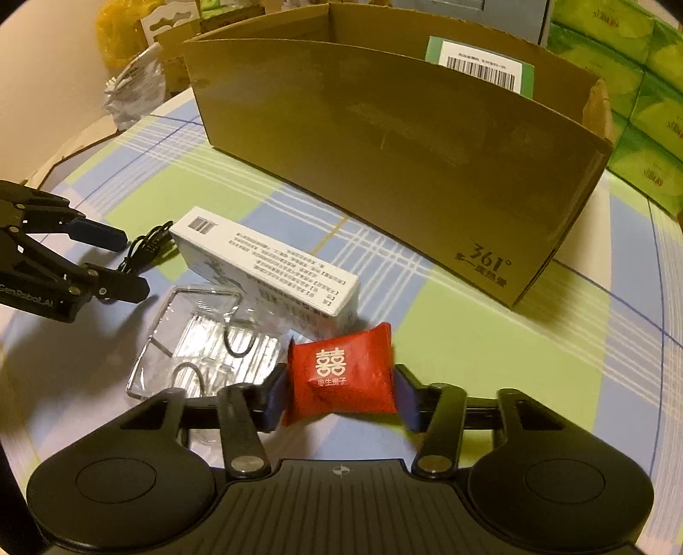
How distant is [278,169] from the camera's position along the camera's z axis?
0.834 feet

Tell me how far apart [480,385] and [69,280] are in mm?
238

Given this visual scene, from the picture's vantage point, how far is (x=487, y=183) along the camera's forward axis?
13.9cm

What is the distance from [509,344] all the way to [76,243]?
380 mm

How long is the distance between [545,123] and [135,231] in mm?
302

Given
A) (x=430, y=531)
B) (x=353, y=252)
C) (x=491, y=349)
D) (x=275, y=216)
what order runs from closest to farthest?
(x=430, y=531), (x=491, y=349), (x=353, y=252), (x=275, y=216)

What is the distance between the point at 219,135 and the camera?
275 millimetres

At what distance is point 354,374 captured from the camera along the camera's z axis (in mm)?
129

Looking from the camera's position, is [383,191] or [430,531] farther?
[383,191]

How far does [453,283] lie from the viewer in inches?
8.00

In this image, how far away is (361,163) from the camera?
0.618 ft

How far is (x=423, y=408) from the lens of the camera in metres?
0.096

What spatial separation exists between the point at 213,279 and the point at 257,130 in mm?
129

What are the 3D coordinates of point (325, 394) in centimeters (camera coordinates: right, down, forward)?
(-0.7, 4.2, 13.1)

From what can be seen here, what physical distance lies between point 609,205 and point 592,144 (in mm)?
262

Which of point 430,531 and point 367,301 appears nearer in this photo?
point 430,531

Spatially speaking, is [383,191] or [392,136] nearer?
[392,136]

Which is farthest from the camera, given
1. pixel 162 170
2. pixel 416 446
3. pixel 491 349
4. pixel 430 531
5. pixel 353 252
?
pixel 162 170

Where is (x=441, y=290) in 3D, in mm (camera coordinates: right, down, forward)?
(65, -3, 200)

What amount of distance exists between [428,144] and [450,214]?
4.4cm

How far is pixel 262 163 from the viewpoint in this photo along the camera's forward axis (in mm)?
263

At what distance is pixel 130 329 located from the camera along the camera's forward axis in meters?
0.185

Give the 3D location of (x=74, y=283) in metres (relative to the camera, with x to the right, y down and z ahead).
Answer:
(-0.146, -0.007, 0.130)
